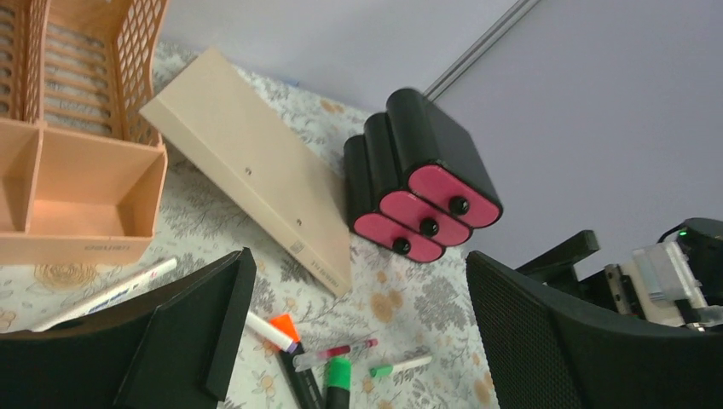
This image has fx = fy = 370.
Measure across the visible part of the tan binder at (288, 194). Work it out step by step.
Actual span ≈ 30.1 cm
Endpoints: (175, 78), (350, 258)
Apparent span = sqrt((350 - 175)^2 + (258 - 78)^2) = 251 px
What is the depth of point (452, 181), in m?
0.508
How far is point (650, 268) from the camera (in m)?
0.283
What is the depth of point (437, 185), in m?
0.513
